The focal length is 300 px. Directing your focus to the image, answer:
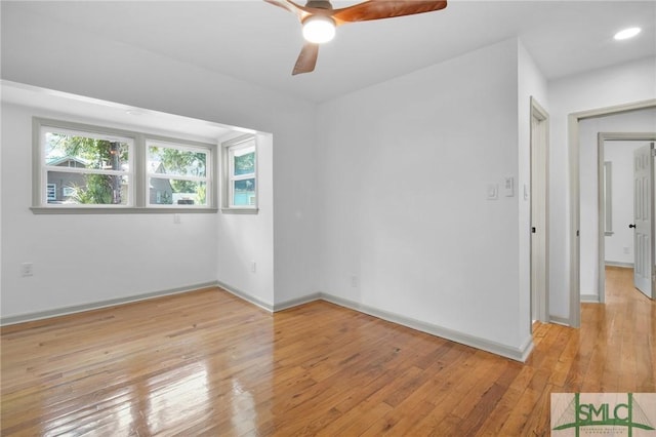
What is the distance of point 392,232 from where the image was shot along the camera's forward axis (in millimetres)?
3152

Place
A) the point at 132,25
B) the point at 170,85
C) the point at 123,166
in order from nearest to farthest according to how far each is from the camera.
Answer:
the point at 132,25
the point at 170,85
the point at 123,166

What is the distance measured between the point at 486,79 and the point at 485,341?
2180mm

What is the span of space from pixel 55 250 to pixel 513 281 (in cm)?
473

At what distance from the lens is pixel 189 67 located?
2.77m

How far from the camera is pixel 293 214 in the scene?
369 cm

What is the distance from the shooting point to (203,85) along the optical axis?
287cm

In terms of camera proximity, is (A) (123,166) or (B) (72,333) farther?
(A) (123,166)

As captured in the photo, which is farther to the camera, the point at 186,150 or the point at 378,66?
the point at 186,150

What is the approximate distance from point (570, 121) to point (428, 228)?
184 cm

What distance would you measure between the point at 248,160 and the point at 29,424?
322cm

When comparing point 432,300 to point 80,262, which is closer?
point 432,300

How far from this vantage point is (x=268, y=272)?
3.58m

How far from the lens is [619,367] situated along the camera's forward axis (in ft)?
7.13

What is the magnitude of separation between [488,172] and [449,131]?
1.70ft

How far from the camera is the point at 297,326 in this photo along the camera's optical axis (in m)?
3.04

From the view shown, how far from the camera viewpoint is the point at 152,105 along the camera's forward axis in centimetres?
253

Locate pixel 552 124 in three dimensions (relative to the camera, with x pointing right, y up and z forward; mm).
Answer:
(2350, 980, 3092)

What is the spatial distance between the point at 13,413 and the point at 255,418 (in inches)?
56.6

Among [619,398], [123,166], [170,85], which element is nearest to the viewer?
[619,398]

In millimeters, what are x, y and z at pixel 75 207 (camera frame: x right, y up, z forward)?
(-3028, 129, 3547)

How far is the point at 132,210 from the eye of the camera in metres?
3.96

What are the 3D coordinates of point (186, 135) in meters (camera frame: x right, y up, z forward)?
(-2.12, 1.23, 4.42)
